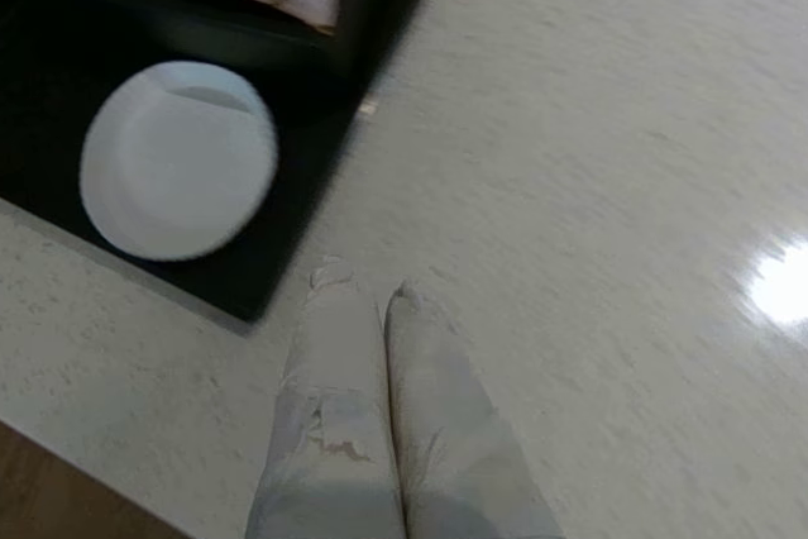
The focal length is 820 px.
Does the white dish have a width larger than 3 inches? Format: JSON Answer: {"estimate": true}
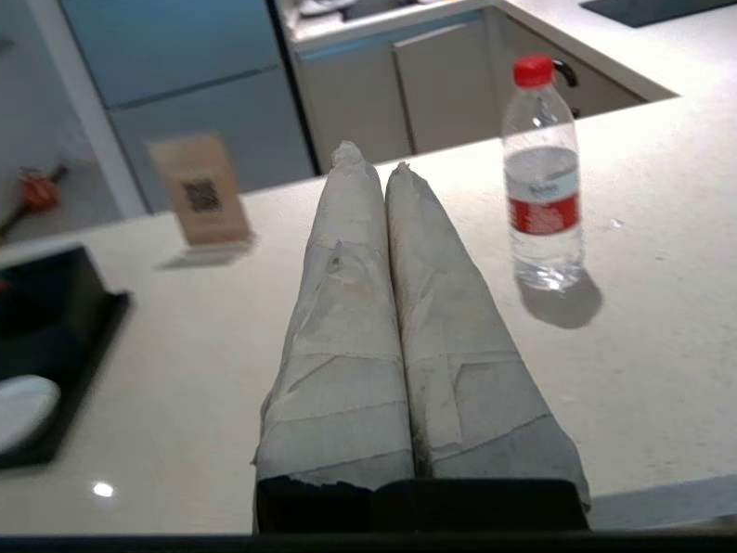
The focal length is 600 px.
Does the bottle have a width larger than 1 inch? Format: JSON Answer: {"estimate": true}
